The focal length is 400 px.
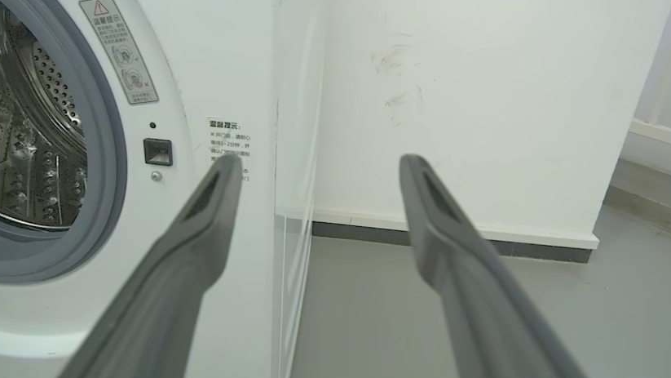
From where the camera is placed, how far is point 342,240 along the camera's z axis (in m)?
1.071

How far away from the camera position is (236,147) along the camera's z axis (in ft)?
0.969

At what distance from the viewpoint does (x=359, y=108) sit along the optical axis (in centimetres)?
91.4

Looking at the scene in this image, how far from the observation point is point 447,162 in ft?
3.148

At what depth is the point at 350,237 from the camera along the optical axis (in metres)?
1.072

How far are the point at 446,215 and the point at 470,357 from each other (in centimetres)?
3.0

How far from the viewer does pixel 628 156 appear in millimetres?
1497

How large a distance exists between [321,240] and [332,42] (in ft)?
1.641

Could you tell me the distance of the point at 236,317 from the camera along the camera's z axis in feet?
1.248

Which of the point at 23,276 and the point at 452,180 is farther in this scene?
the point at 452,180

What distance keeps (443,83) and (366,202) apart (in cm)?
34.4

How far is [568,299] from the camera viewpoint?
95.1 cm

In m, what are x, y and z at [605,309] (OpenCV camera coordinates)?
(0.590, 0.261, 0.929)

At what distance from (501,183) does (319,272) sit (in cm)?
47.9

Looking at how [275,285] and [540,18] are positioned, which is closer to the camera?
[275,285]

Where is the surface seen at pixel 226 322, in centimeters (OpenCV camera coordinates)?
(-10.2, 12.4, 38.4)

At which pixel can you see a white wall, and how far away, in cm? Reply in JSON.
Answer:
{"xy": [487, 42], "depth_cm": 83.3}

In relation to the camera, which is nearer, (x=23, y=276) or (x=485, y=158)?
(x=23, y=276)
